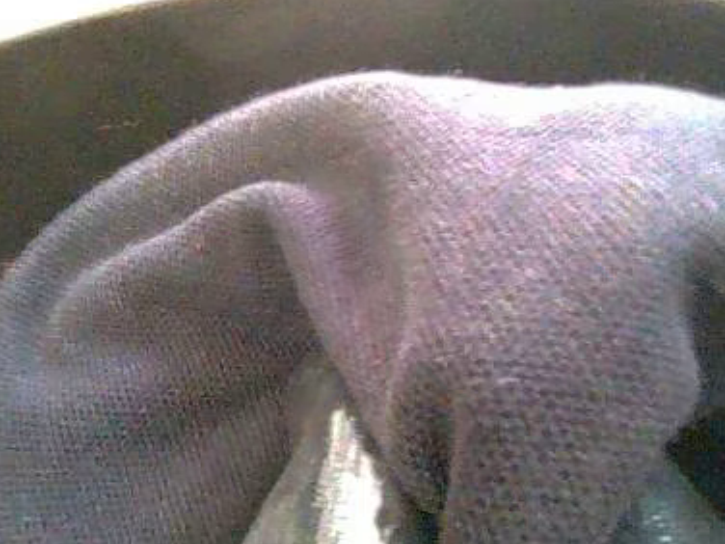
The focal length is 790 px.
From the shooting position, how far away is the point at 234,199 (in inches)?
3.66

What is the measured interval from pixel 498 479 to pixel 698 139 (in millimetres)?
33

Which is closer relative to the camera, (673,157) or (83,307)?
(673,157)

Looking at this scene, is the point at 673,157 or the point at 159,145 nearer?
the point at 673,157

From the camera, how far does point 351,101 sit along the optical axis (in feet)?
0.27

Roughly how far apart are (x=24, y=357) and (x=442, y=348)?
0.215ft

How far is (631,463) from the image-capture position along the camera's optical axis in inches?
2.35

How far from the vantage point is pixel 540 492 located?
59 millimetres

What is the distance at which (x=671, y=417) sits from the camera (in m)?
0.06

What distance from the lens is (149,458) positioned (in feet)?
0.32

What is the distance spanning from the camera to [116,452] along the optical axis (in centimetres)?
9.9

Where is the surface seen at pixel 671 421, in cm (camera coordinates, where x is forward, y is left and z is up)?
(6.1, -2.4, -1.2)

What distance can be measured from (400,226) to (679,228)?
0.02 m

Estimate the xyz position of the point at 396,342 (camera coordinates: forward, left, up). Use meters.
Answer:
(0.070, -0.003, -0.006)

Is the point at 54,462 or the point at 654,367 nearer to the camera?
the point at 654,367

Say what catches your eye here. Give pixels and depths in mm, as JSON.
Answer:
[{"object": "dark purple-grey garment", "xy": [502, 259], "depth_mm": 62}]

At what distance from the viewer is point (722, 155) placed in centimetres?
6.6
